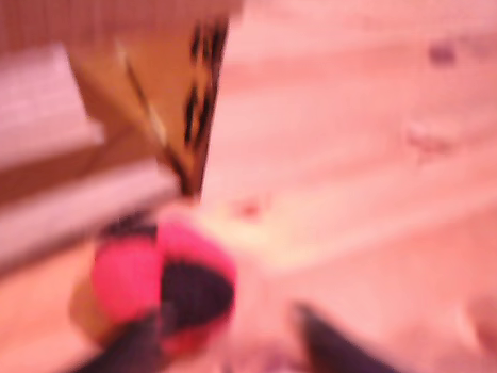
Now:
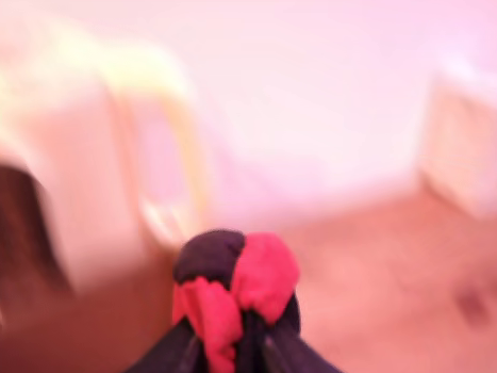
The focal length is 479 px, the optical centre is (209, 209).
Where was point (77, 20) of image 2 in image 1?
out of view
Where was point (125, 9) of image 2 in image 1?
out of view
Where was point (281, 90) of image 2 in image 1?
out of view
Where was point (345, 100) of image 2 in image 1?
out of view
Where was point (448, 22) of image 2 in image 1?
out of view
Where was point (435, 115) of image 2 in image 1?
out of view
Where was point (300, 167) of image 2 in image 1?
out of view
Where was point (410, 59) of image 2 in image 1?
out of view
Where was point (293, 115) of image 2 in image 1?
out of view
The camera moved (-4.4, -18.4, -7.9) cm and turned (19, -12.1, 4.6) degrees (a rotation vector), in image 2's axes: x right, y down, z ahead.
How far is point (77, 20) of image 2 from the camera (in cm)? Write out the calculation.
Same point in image 1: out of view, so can't triangulate
Depth by eye ≈ 41.8 cm
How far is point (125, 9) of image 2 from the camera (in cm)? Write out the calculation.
Same point in image 1: out of view, so can't triangulate
Depth by eye ≈ 42.4 cm
